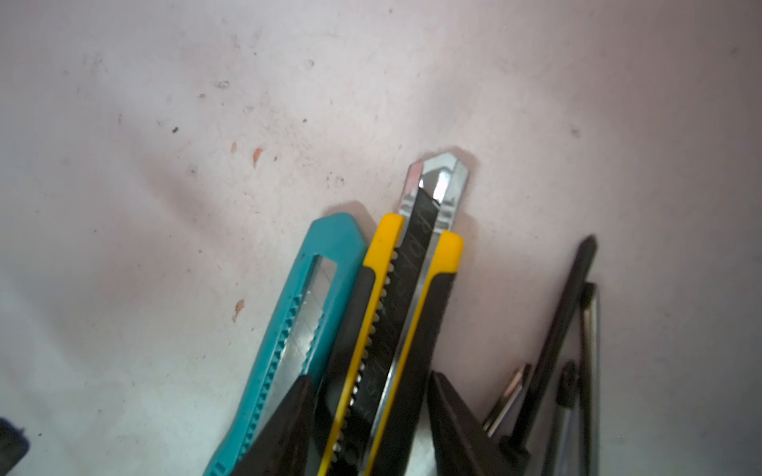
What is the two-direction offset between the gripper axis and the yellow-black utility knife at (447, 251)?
Right by 2.7 centimeters and up by 4.5 centimeters.
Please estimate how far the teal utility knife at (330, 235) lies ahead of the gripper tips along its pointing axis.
~2.8 centimeters.
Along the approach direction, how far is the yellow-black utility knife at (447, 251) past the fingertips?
~1.2 centimeters.
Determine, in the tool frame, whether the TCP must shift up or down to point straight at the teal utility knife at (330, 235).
Up.
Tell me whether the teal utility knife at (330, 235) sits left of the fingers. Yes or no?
Yes.
